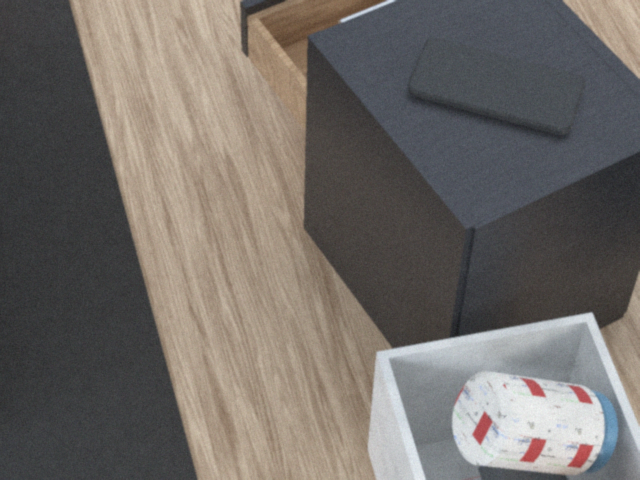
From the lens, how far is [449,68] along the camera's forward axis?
137.9 cm

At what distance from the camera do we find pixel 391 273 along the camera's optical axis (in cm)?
146.7

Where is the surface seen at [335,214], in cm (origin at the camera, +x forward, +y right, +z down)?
(153.7, 1.6, -2.6)

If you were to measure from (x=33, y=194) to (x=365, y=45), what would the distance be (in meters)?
1.199

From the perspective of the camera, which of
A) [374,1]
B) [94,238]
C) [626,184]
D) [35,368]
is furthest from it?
[94,238]

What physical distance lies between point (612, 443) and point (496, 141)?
27.8cm

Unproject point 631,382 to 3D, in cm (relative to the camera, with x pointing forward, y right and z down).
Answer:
(152.9, 31.2, 14.3)

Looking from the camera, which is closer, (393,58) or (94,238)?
(393,58)

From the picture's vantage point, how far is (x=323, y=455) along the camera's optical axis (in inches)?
57.92

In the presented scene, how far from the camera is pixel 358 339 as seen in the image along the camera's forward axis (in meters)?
1.554

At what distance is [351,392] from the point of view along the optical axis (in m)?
1.515

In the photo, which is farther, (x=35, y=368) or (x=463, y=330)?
(x=35, y=368)

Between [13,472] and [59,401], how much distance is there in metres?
0.130

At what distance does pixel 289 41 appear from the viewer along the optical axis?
1.651 meters

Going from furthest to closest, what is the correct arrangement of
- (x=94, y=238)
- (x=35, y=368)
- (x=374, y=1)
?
(x=94, y=238) → (x=35, y=368) → (x=374, y=1)

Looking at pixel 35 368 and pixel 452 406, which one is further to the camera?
pixel 35 368

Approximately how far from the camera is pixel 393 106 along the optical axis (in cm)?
136.1

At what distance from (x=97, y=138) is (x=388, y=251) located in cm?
120.9

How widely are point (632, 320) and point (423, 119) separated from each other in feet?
1.224

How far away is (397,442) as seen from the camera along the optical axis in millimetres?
1316

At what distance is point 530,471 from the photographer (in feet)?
4.372

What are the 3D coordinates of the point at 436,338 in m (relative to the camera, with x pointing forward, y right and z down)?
(1.433, 0.109, 0.092)

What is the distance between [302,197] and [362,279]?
6.36 inches
